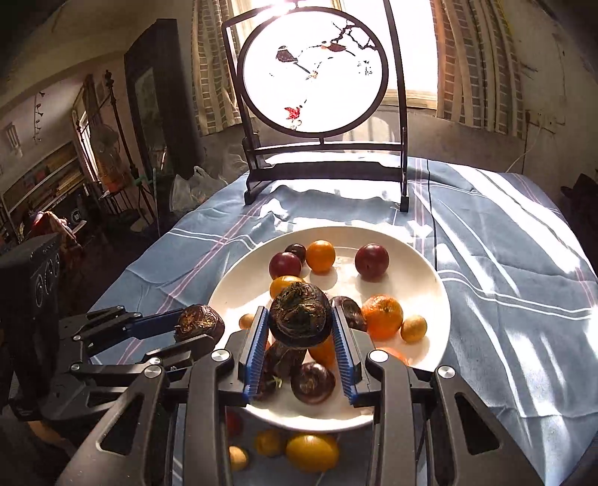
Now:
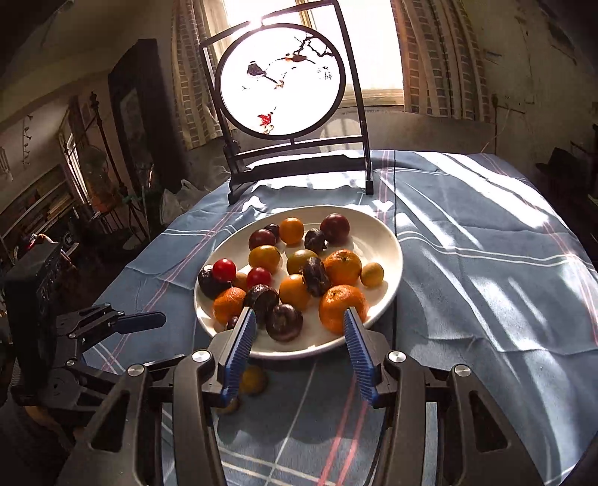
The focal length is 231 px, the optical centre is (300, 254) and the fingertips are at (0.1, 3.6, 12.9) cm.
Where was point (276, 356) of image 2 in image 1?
[300, 427]
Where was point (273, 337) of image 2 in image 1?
[298, 397]
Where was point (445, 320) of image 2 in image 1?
[480, 384]
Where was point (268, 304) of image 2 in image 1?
[295, 358]
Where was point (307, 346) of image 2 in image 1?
[334, 414]
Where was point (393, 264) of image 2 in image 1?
[437, 316]
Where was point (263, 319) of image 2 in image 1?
[288, 373]
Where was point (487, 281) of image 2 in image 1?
[521, 335]
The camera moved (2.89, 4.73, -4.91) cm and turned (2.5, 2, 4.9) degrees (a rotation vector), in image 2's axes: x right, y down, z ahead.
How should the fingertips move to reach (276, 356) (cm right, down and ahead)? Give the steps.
Match in image 1: (300, 427)
Lens distortion: too large to triangulate
Estimated depth ≈ 17.5 cm
Right of the camera ≈ -1.9 cm
Down from the camera ≈ 8.3 cm
Offset = (right, down, depth) − fingertips = (-1.9, 8.3, 17.5) − (0.1, 3.6, 12.9) = (-2.0, 4.7, 4.6) cm
Is that point where the fingertips would close? no
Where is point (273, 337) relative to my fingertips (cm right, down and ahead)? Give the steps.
Match in image 1: (298, 397)
Lens distortion: too large to triangulate
Estimated depth ≈ 20.9 cm
Right of the camera ≈ -2.6 cm
Down from the camera ≈ 7.9 cm
Offset = (right, down, depth) − fingertips = (-2.6, 7.9, 20.9) − (0.1, 3.6, 12.9) = (-2.7, 4.3, 8.0) cm
Is that point where the fingertips would close? no
